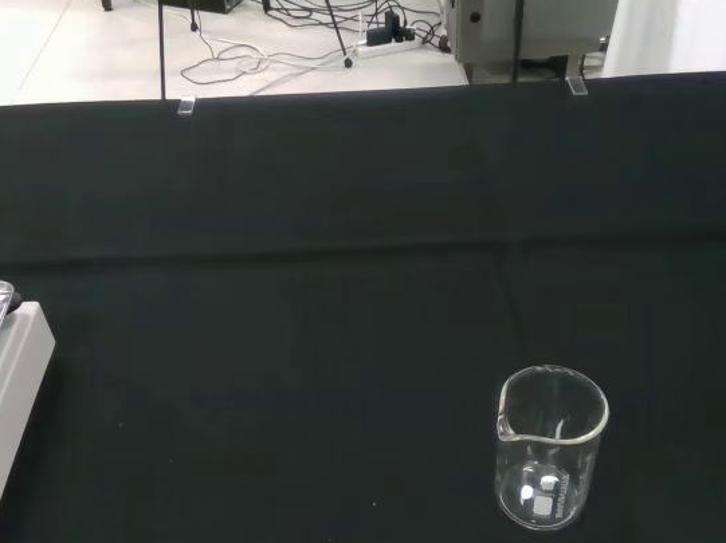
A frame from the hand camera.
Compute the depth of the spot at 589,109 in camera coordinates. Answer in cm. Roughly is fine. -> 101
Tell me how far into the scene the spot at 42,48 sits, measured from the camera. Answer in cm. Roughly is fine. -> 264
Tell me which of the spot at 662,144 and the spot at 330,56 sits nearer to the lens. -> spot at 662,144
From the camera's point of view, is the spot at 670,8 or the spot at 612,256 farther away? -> spot at 670,8
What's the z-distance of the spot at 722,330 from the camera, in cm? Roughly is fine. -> 71
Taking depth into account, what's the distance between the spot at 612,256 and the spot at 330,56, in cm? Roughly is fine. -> 193
